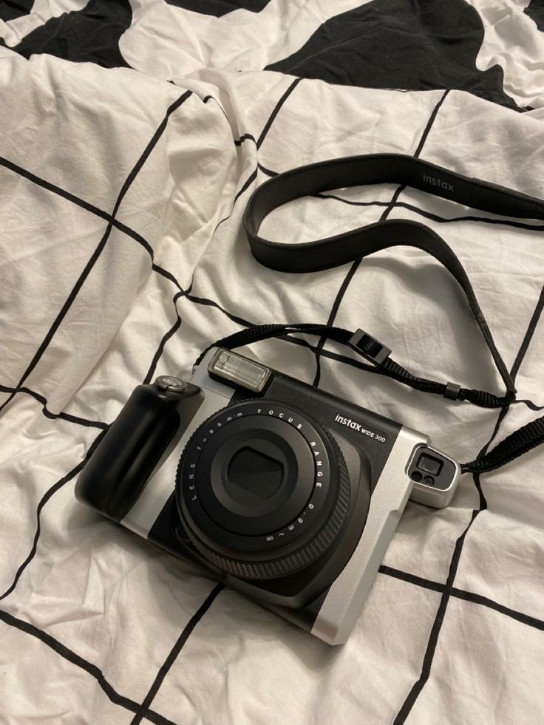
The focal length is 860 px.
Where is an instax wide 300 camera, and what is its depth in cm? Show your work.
Location: (264, 484)
Edges: (102, 440), (445, 505)
Apparent size = sqrt((445 - 102)^2 + (505 - 440)^2) = 349 px
Physical size ≈ 15.9 cm
Distance from the camera = focal length * physical size / apparent size = 860 * 15.9 / 349 = 39.2 cm
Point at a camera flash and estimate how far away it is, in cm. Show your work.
Location: (239, 369)
Edges: (212, 359), (266, 380)
Apparent size = sqrt((266 - 212)^2 + (380 - 359)^2) = 58 px
Physical size ≈ 2.9 cm
Distance from the camera = focal length * physical size / apparent size = 860 * 2.9 / 58 = 43.0 cm
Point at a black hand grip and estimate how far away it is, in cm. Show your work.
Location: (136, 448)
Edges: (90, 505), (189, 383)
Apparent size = sqrt((189 - 90)^2 + (505 - 383)^2) = 157 px
Physical size ≈ 7.5 cm
Distance from the camera = focal length * physical size / apparent size = 860 * 7.5 / 157 = 41.1 cm
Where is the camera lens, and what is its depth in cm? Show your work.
Location: (262, 490)
Edges: (245, 401), (278, 576)
Apparent size = sqrt((278 - 245)^2 + (576 - 401)^2) = 178 px
Physical size ≈ 7.8 cm
Distance from the camera = focal length * physical size / apparent size = 860 * 7.8 / 178 = 37.7 cm
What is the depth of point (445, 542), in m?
0.41
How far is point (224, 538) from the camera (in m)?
0.37
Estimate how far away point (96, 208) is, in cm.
47.7
